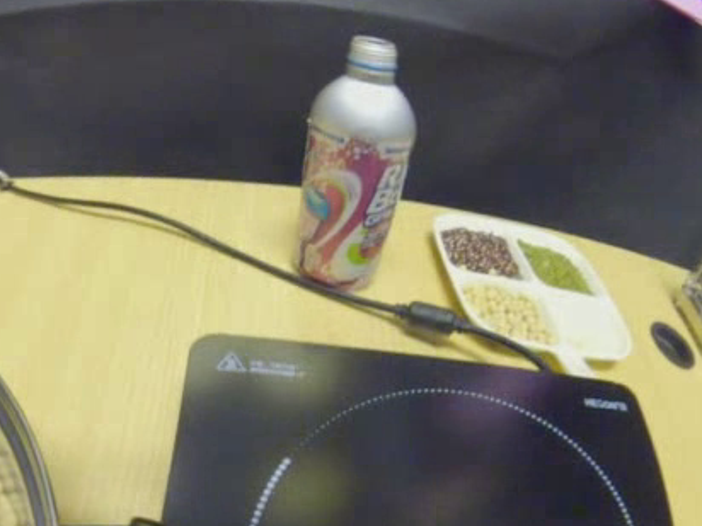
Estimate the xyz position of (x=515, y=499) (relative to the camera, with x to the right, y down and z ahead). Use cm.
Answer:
(8.6, 11.2, 23.0)

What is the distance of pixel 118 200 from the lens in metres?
0.456

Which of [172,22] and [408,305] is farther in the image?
[172,22]

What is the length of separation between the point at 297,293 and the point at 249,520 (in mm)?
215

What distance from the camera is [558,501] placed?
23.5 centimetres

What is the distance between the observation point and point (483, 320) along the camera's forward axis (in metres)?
0.387

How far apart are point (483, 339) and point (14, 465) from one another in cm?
32.1

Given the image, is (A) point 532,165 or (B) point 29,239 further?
(A) point 532,165

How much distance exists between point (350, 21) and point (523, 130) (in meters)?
0.226

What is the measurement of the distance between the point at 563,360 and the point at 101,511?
1.044 ft

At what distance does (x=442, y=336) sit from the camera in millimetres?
383

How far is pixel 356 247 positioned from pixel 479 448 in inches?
6.90

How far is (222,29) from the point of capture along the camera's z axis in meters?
0.506

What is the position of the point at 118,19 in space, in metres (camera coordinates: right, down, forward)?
(-0.190, -0.293, 0.476)

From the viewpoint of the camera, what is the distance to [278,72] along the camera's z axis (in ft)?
1.784

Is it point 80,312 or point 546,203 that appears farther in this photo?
point 546,203

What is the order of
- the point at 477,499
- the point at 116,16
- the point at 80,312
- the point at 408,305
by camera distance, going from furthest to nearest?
the point at 116,16 > the point at 408,305 > the point at 80,312 > the point at 477,499

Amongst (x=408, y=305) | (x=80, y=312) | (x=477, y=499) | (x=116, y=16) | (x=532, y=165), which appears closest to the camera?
(x=477, y=499)

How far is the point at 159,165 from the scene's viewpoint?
589 mm

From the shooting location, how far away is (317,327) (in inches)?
14.44

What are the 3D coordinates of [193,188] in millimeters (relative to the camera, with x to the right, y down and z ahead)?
(-137, -80, 490)

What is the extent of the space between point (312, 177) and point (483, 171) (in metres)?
0.339

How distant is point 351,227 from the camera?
14.32 inches
